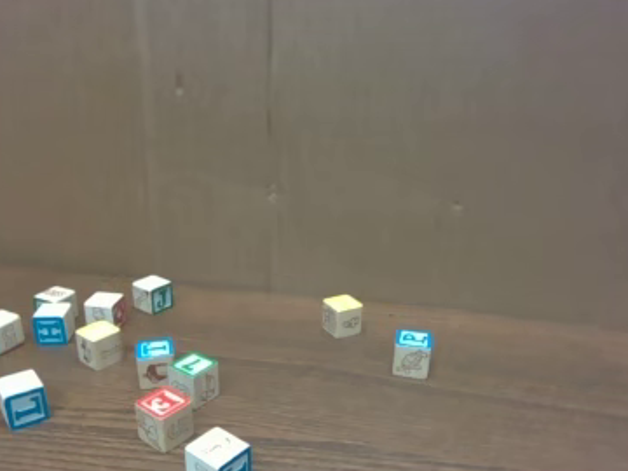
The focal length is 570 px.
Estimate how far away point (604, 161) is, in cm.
51.2
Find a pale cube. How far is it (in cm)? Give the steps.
Position in the image: (21, 393)
Opposite edges: (15, 373), (30, 425)
Size in the image = √((30 - 15)² + (425 - 373)²) = 54 px
True size ≈ 4.1 cm
Depth = focal length · true size / size in the image = 570 · 4.1 / 54 = 43.3 cm
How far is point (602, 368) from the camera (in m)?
0.492
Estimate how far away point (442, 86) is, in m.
0.526
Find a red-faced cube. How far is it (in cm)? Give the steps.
Position in the image: (164, 412)
Opposite edges: (160, 388), (168, 448)
Size in the image = √((168 - 160)² + (448 - 388)²) = 61 px
True size ≈ 4.3 cm
Depth = focal length · true size / size in the image = 570 · 4.3 / 61 = 40.2 cm
